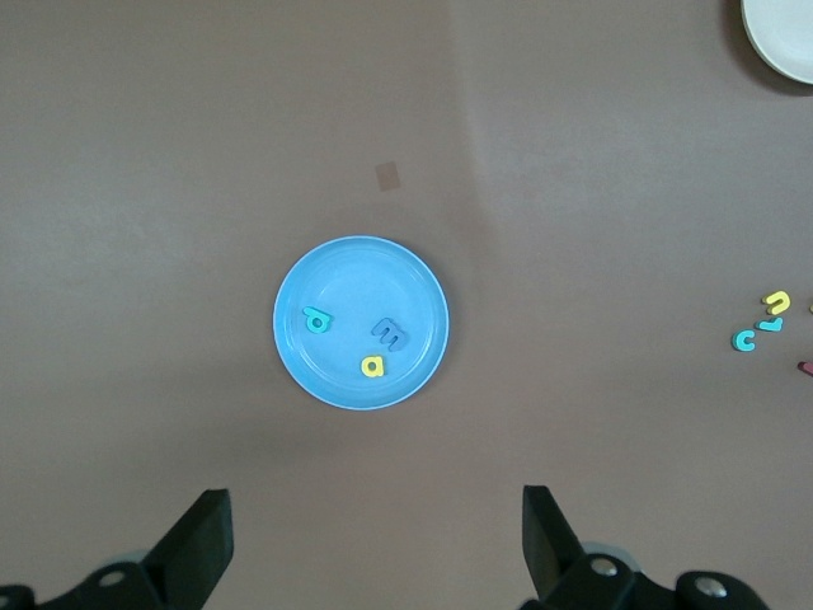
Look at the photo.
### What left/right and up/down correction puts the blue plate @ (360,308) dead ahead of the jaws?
Slide 49 millimetres left and 29 millimetres up.

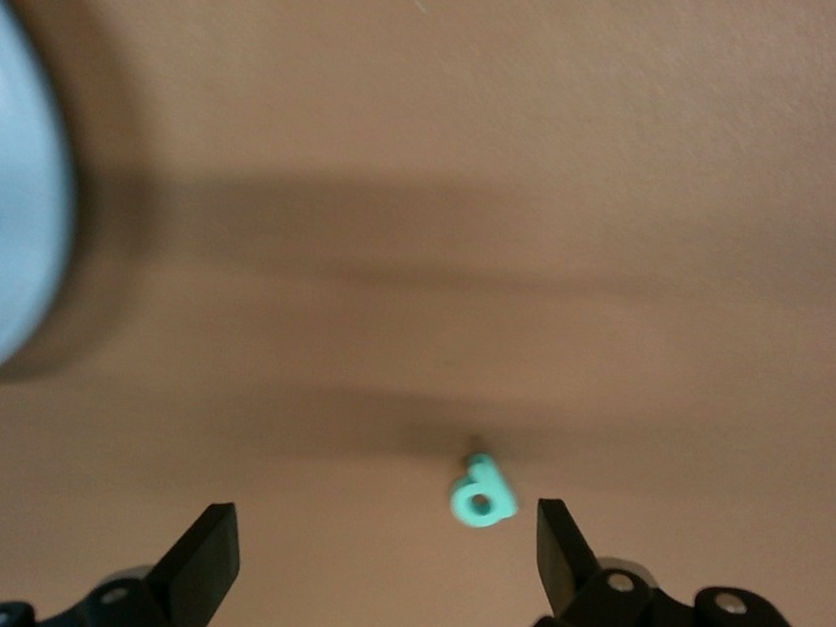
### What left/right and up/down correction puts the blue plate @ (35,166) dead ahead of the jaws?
Slide 128 millimetres left and 115 millimetres up.

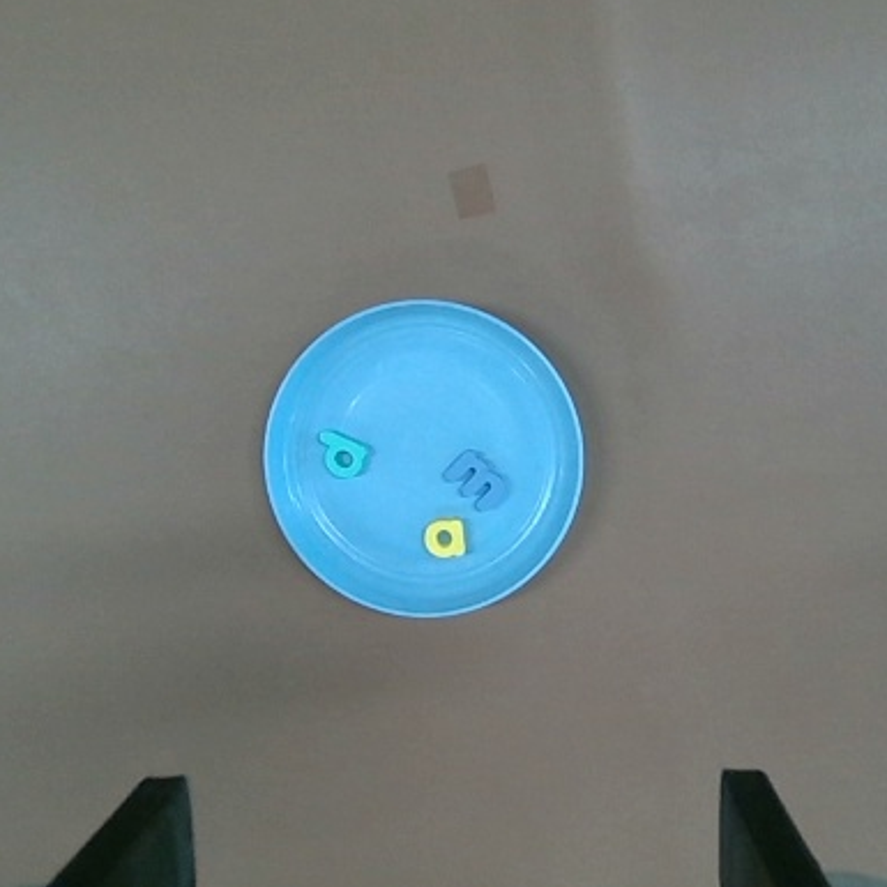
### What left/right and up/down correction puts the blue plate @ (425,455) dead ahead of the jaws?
Slide 49 millimetres left and 24 millimetres up.

